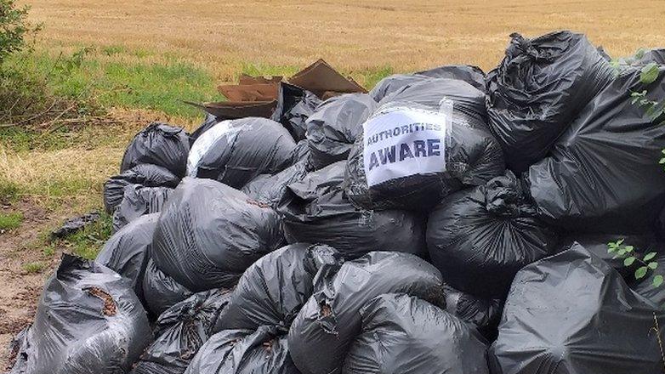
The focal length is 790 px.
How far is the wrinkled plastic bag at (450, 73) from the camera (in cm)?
435.2
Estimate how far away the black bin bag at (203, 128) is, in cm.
539.8
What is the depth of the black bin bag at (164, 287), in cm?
385.4
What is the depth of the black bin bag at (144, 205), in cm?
482.8
